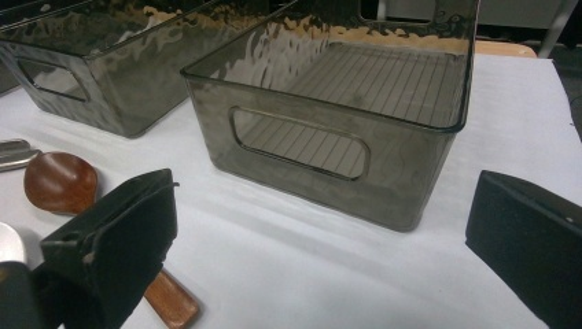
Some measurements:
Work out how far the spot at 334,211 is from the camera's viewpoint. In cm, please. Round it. 19
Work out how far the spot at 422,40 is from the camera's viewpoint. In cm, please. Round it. 35
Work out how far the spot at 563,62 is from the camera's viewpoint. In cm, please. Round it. 151
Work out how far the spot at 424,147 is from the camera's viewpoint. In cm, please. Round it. 13
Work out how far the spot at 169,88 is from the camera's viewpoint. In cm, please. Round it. 28
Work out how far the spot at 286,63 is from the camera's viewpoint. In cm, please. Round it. 29
